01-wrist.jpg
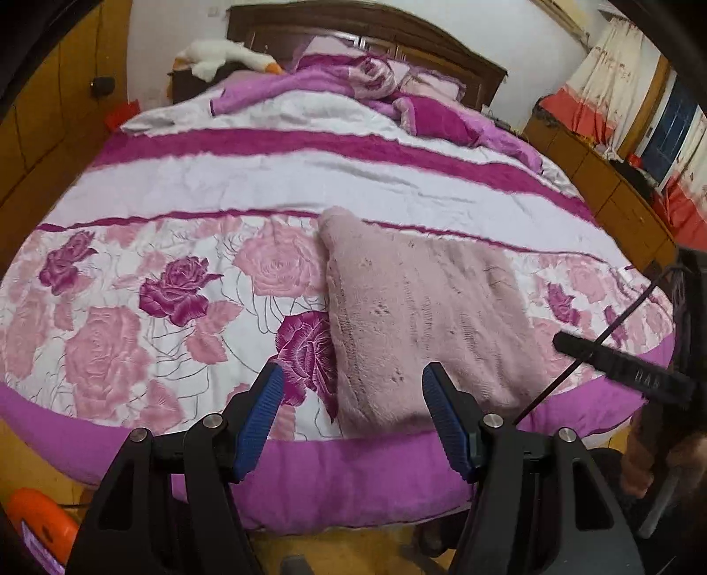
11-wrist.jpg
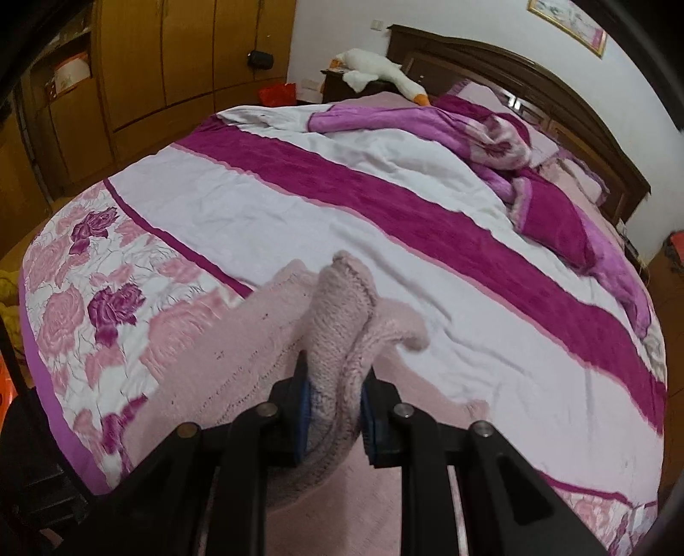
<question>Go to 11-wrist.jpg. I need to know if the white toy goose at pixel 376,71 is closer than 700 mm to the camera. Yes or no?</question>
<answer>no</answer>
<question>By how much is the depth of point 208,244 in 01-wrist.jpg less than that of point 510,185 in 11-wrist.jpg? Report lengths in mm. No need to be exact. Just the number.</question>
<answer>234</answer>
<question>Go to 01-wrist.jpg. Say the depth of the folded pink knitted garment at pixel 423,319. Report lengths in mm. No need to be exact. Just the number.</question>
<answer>218</answer>
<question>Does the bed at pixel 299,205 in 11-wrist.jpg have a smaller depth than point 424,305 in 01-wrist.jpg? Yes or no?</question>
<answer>no</answer>
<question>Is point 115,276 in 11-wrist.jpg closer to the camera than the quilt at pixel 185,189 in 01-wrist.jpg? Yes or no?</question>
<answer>yes</answer>
